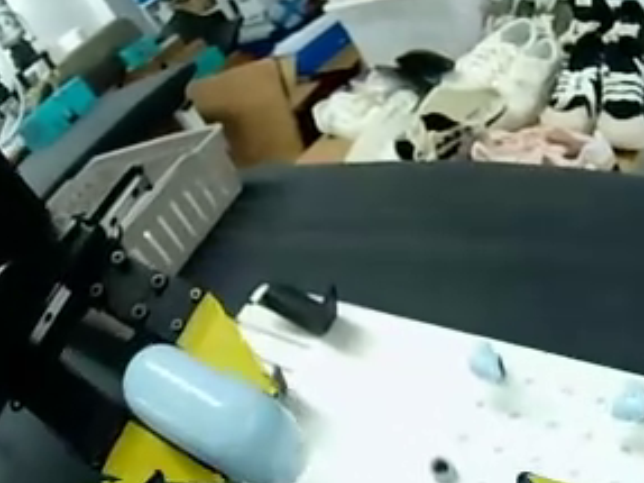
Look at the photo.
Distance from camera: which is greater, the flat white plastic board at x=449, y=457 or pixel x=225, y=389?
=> I'd go with the flat white plastic board at x=449, y=457.
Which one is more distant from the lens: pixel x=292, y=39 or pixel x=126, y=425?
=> The farther one is pixel x=292, y=39.
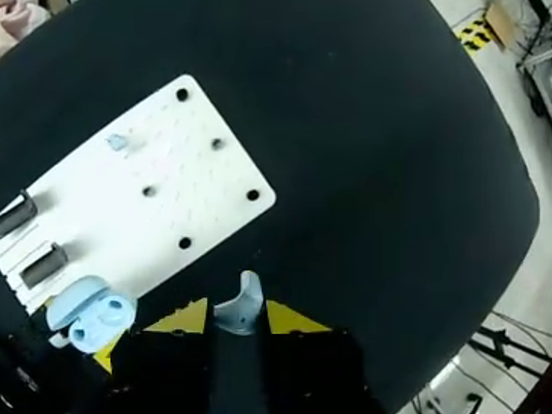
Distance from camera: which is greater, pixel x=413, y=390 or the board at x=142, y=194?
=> I'd go with pixel x=413, y=390.
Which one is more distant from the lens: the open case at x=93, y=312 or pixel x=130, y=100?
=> The farther one is pixel x=130, y=100.
